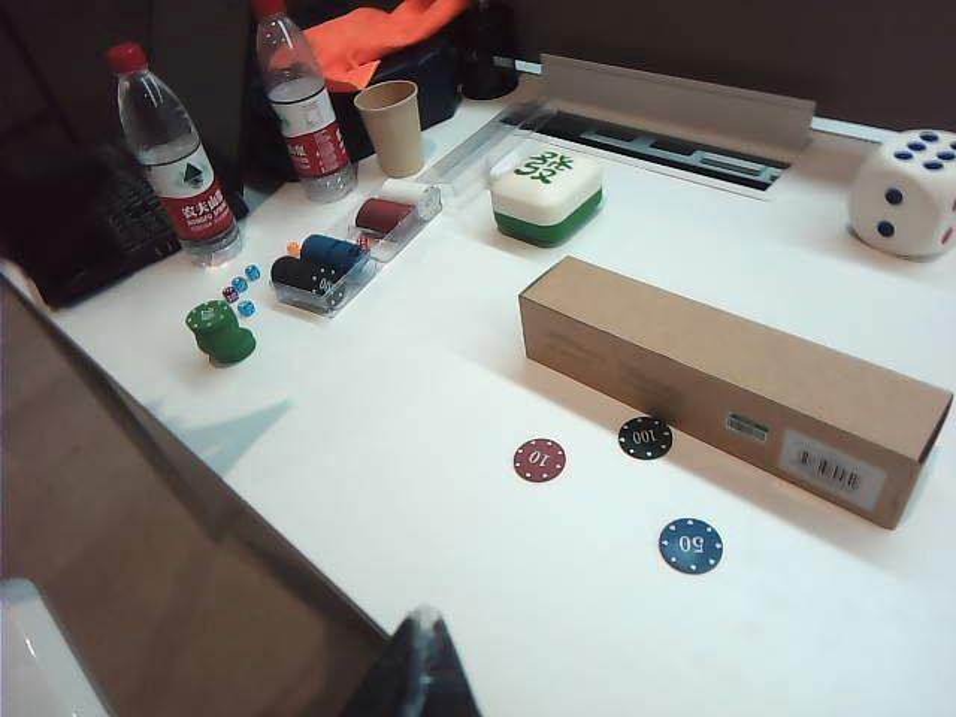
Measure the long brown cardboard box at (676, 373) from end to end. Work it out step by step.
Real size ≈ 28.9 cm
Edge pixels: (522, 319), (926, 462)
Size in the image = √((926 - 522)² + (462 - 319)²) = 429 px
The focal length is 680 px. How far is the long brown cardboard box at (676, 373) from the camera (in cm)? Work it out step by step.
Distance = focal length · real size / size in the image = 680 · 28.9 / 429 = 45.8 cm
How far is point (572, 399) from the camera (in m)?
0.539
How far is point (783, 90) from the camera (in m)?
0.757
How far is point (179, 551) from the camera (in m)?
1.361
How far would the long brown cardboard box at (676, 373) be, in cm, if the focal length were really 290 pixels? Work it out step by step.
Distance = focal length · real size / size in the image = 290 · 28.9 / 429 = 19.5 cm
